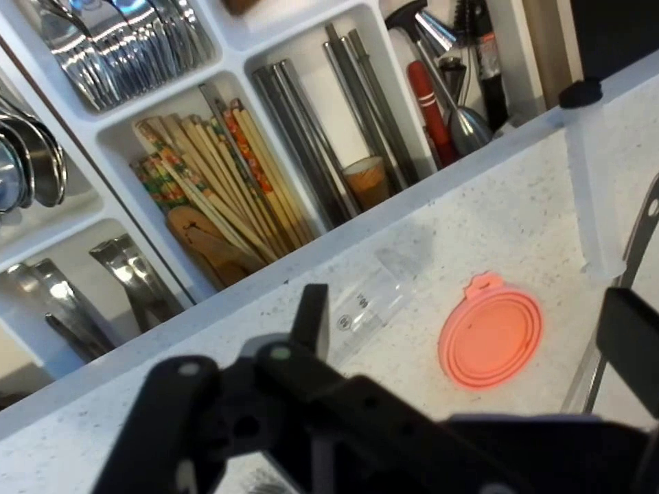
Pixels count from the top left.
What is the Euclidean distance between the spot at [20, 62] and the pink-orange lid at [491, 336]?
Looks like 39.3 cm.
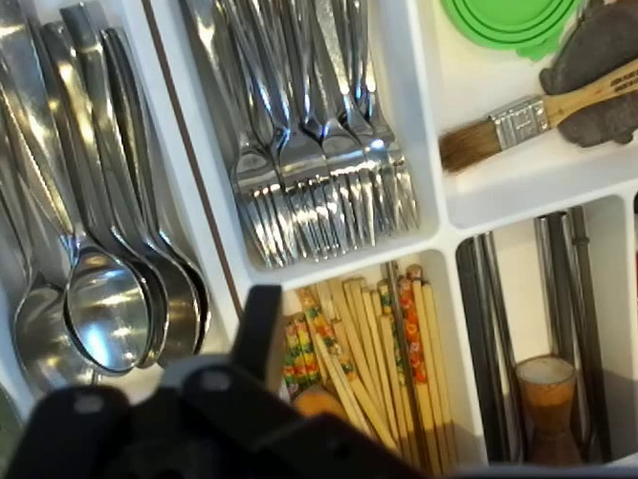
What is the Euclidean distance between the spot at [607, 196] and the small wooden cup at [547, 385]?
Looks like 13.2 cm.
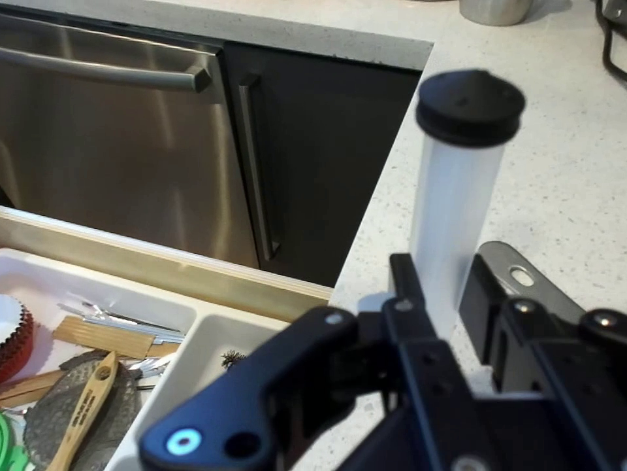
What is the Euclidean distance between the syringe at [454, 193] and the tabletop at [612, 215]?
Looks like 24.4 cm.
